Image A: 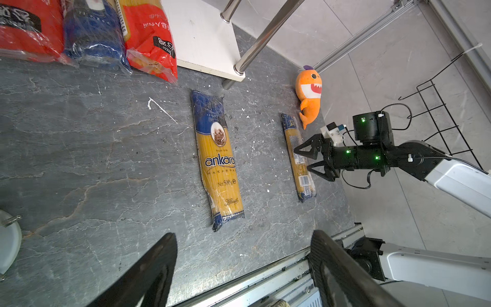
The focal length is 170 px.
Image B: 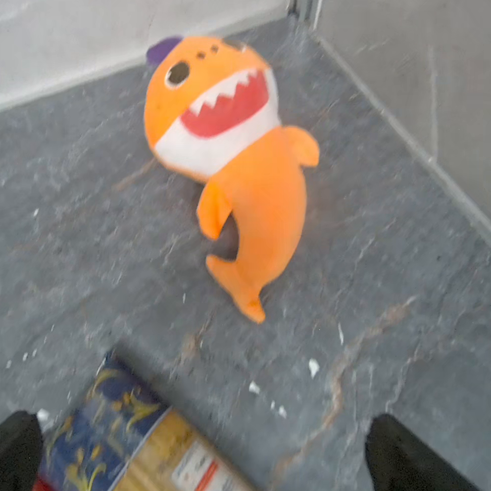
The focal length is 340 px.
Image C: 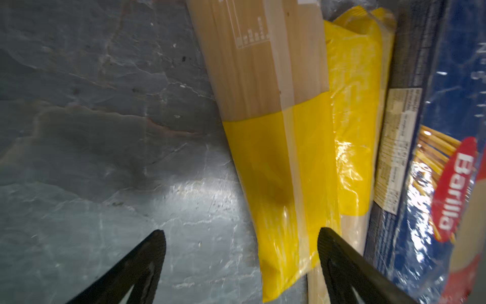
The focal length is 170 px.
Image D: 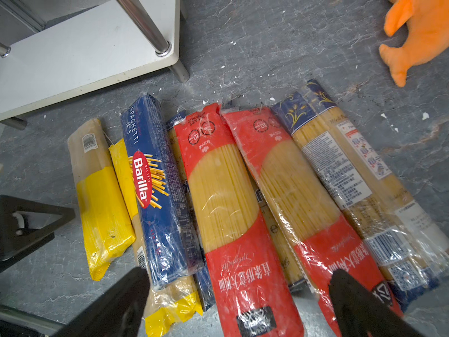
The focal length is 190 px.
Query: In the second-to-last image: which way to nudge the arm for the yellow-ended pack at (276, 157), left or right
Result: Right.
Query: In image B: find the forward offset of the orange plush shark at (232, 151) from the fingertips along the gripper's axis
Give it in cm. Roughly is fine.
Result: 20 cm.
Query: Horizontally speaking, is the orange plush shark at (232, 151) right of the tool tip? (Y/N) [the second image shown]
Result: Y.
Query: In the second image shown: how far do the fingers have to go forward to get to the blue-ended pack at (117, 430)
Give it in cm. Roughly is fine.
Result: 8 cm.
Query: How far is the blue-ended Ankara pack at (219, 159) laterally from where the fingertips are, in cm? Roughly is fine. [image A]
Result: Left by 5 cm.
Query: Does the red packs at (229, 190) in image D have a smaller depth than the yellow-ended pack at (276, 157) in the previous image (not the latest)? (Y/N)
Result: N.
